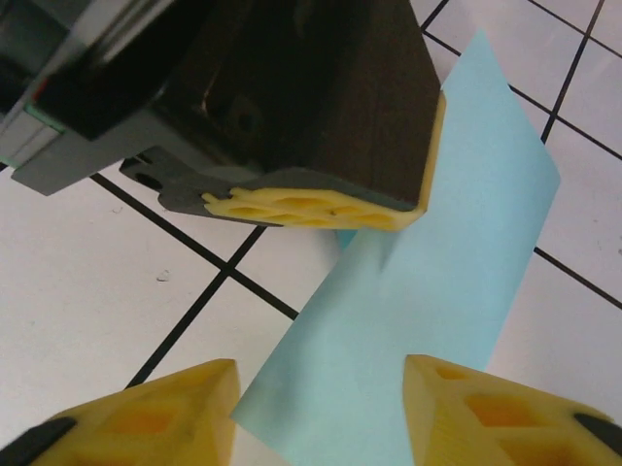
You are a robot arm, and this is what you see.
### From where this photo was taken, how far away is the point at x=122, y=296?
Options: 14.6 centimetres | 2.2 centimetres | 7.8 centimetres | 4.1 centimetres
14.6 centimetres

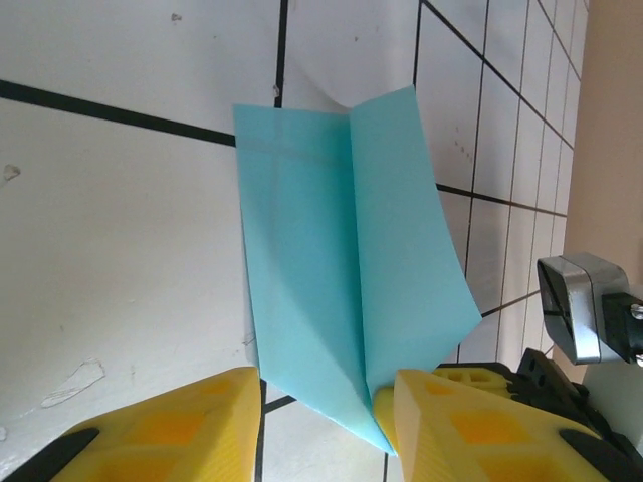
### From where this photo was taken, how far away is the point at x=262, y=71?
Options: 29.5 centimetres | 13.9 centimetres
13.9 centimetres

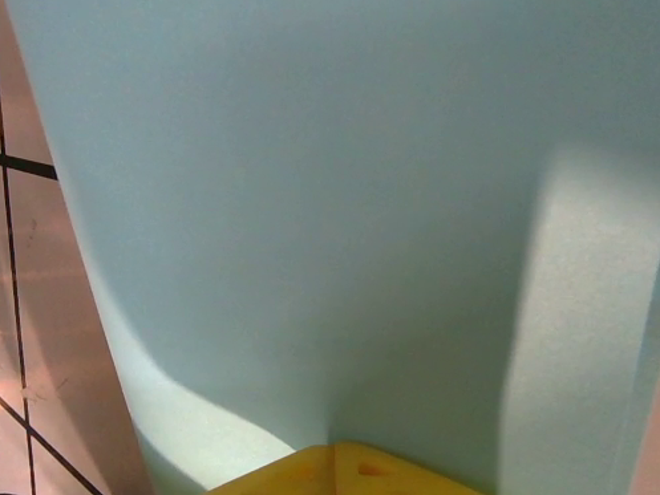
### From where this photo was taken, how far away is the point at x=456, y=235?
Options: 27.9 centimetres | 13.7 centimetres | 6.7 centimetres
6.7 centimetres

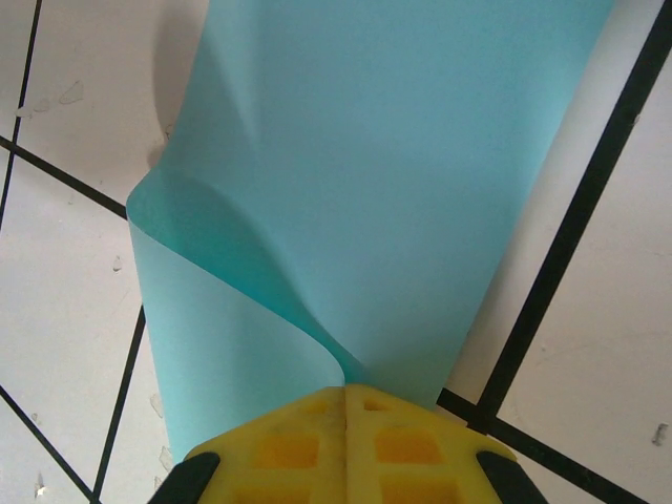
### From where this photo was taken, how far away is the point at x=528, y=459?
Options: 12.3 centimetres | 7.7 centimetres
7.7 centimetres

